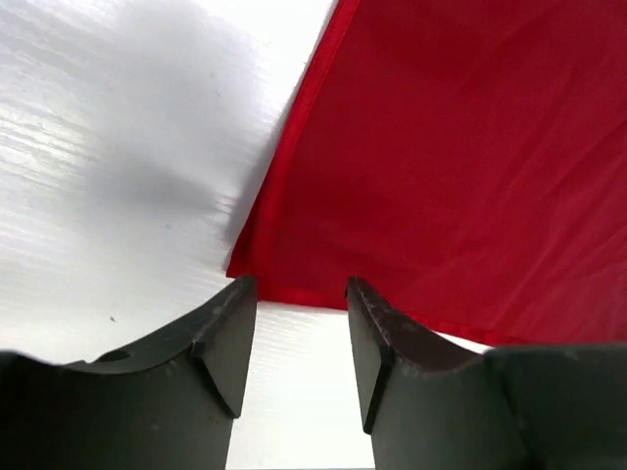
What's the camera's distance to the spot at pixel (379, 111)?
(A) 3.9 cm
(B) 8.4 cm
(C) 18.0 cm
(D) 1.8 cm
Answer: (C)
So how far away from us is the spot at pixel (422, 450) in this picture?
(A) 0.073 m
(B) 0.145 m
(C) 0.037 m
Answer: (A)
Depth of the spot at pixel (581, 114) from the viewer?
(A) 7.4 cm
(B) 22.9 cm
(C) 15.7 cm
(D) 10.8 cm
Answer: (B)
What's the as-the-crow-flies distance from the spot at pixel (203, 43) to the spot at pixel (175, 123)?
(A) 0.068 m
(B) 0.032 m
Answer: (B)
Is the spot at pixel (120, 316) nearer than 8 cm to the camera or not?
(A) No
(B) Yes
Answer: (A)
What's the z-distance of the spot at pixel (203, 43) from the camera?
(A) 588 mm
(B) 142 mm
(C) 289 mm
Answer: (B)
